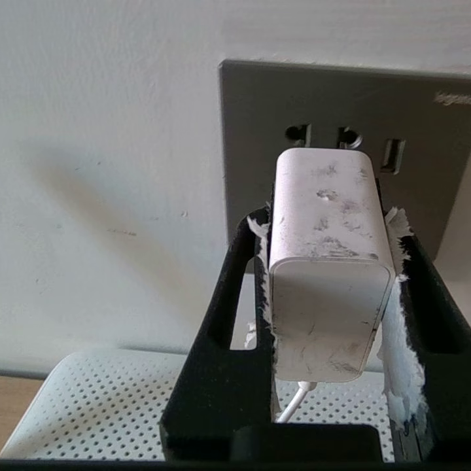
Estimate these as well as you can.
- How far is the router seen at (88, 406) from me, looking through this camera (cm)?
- 21.6 centimeters
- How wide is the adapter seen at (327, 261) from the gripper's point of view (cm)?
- 2.8 centimeters
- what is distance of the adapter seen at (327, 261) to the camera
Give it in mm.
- 96 millimeters
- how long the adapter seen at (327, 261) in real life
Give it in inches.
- 2.6 inches
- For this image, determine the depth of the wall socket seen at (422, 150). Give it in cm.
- 15.9 centimeters
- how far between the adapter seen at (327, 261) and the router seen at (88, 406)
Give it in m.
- 0.181 meters
